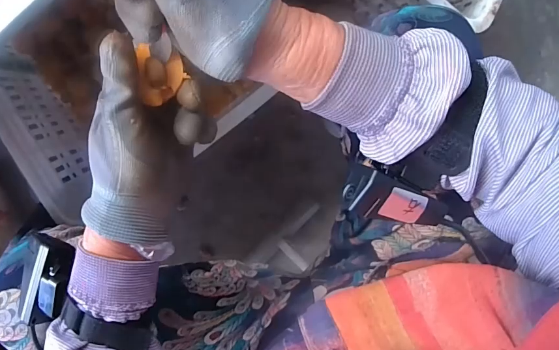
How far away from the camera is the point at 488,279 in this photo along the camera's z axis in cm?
20.7

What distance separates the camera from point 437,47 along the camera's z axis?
19.7cm

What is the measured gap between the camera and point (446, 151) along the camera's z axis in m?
0.21

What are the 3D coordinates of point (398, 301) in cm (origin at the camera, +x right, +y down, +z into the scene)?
(8.3, 9.0, 26.2)

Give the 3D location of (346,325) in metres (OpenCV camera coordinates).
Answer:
(0.047, 0.104, 0.262)

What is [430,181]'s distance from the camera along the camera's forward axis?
0.784 ft

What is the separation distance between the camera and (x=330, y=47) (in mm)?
186

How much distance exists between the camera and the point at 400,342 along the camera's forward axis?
242 millimetres

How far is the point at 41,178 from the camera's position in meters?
0.44

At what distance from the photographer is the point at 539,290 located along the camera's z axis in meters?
0.17

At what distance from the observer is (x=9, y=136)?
0.41 metres

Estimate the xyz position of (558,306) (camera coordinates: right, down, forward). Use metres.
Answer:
(0.134, 0.069, 0.151)
